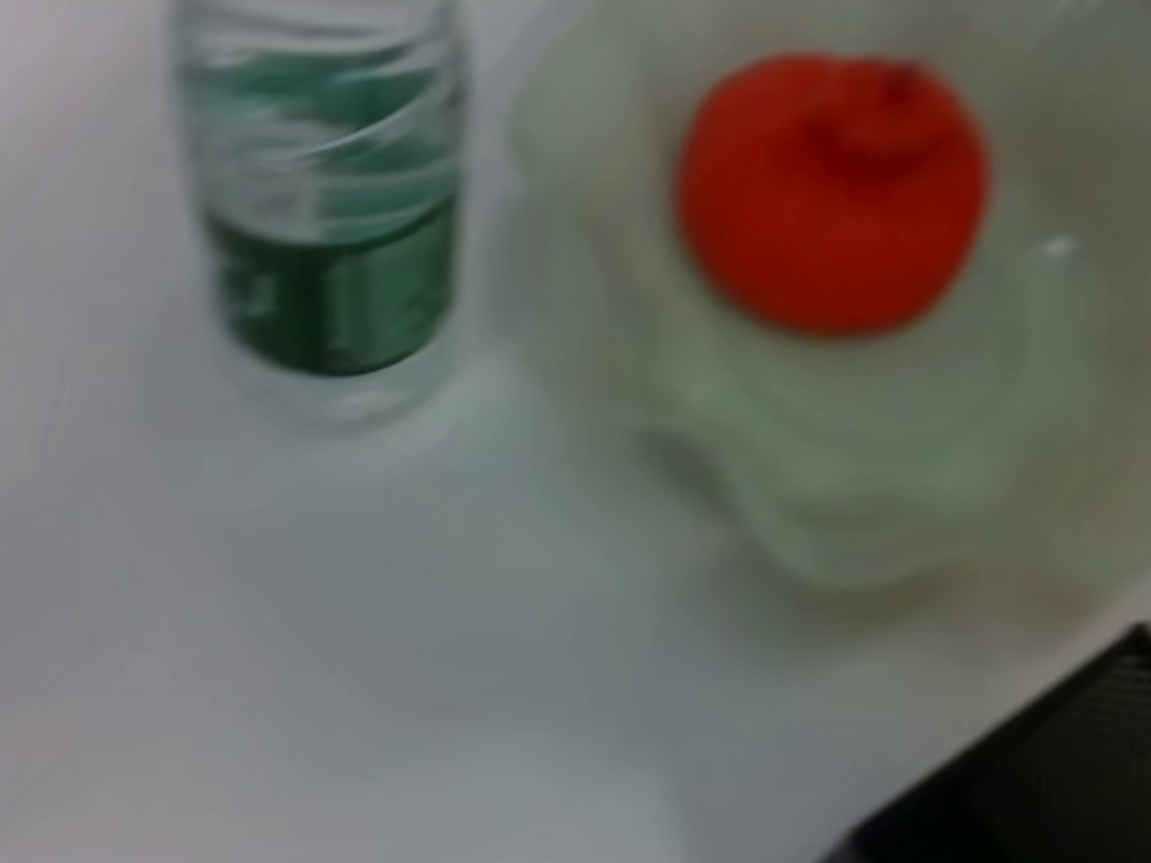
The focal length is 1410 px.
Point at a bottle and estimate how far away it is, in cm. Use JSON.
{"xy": [314, 31], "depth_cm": 26.1}
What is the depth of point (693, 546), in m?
0.368
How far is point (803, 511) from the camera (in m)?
0.372
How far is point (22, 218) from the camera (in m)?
0.383
